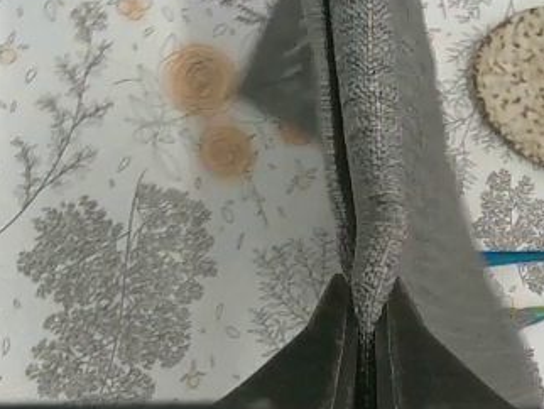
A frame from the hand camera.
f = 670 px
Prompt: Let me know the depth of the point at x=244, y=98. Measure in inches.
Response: Around 14.3 in

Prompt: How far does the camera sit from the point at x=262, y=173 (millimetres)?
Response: Around 357 mm

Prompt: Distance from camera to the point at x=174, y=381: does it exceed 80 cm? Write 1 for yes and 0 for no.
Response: 0

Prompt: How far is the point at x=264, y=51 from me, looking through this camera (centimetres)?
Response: Around 37.0 cm

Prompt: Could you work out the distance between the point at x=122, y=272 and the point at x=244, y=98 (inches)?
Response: Around 4.3 in

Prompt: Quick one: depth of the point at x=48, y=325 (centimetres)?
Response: Around 32.8 cm

